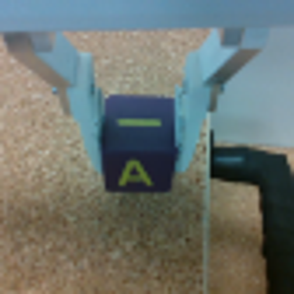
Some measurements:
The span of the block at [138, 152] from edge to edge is 3.6 cm.
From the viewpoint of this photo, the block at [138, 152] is 18.9 cm away.
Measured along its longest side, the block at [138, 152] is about 5.5 cm.
